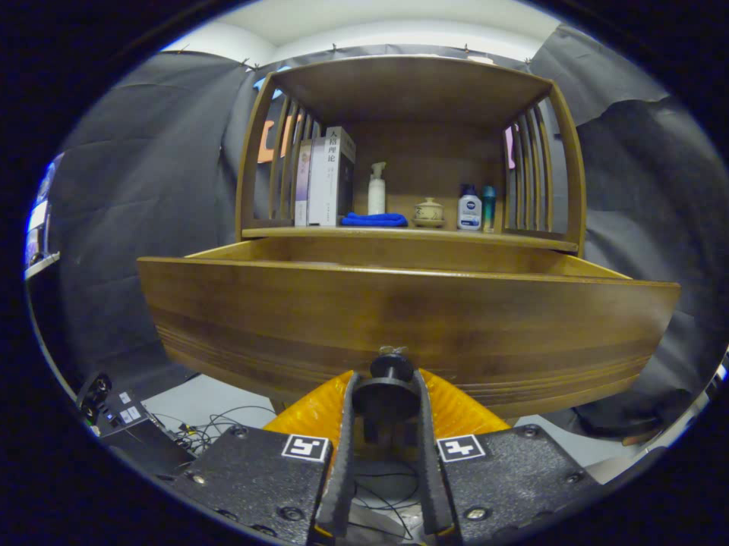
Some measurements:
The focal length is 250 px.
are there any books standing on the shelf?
yes, some books are standing at the left end of the shelf.
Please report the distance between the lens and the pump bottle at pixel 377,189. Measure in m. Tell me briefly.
That's 0.608 m.
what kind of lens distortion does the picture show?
strong fisheye curve, dark corners
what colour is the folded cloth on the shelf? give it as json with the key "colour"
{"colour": "blue"}
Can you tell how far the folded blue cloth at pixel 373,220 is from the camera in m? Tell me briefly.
Close to 0.533 m.
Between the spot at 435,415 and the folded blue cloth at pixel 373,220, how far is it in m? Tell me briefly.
Somewhere around 0.493 m.
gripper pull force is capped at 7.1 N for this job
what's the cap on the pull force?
7.1 N
